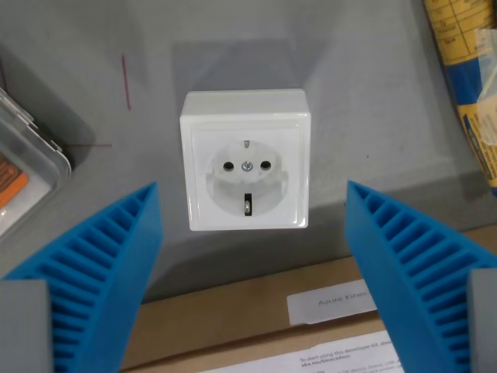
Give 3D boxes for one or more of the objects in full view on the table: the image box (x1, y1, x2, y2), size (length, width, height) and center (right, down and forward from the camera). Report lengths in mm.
white power socket: [180, 89, 311, 231]; [60, 59, 51]; [-1, -16, 244] mm

